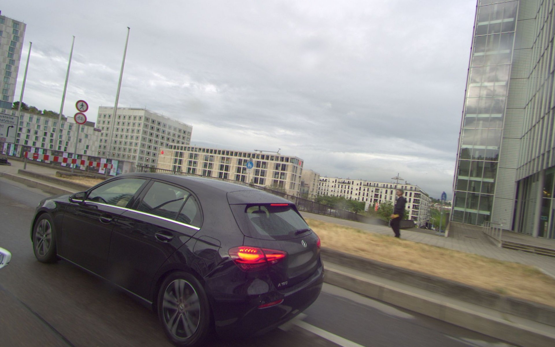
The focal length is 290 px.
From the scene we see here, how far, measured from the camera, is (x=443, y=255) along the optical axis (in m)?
7.15

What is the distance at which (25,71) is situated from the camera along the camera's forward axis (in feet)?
73.2

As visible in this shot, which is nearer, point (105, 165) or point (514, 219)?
point (105, 165)

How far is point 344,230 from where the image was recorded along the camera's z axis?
28.1 ft

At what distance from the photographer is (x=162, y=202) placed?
2.92 m

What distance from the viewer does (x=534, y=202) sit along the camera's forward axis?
1161 inches

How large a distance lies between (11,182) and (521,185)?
4471cm

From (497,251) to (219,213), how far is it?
49.9 feet

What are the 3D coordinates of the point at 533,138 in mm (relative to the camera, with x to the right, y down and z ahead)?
(26810, -4324, 30009)

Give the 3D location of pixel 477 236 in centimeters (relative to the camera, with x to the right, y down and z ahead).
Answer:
(1450, 387, 2079)

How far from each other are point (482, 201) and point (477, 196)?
122 cm

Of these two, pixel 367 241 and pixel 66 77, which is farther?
pixel 66 77

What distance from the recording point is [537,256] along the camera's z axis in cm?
1420

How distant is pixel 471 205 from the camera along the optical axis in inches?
1406

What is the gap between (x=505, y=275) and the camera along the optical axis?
565cm

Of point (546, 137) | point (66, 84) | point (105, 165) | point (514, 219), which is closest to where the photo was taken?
point (105, 165)

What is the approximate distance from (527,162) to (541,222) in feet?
24.0

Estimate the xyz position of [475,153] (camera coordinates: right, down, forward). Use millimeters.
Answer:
(24512, -3374, 35485)

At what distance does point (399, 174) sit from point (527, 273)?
3026 centimetres

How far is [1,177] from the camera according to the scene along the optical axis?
11708mm

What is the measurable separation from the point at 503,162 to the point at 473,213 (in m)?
7.64

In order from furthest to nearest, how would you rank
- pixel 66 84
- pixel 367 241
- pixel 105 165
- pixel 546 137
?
pixel 546 137 → pixel 66 84 → pixel 105 165 → pixel 367 241

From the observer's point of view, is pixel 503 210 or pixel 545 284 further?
pixel 503 210
